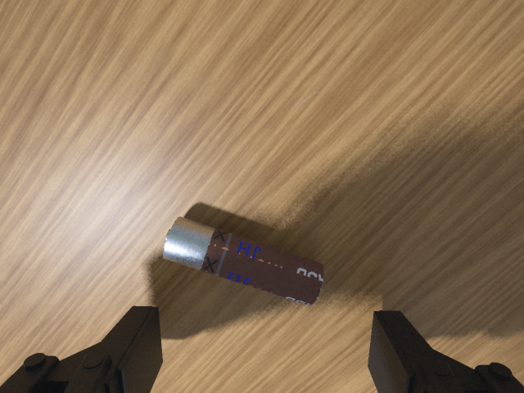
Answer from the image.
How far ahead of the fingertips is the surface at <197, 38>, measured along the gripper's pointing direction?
5 millimetres

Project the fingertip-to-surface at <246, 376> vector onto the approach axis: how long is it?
9 millimetres

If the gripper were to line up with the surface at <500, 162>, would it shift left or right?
Right

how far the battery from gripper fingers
34 millimetres

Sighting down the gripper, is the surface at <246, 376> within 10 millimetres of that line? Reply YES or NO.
NO

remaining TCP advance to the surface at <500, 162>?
5 millimetres

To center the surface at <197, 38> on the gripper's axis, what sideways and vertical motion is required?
Left 20 millimetres and up 97 millimetres

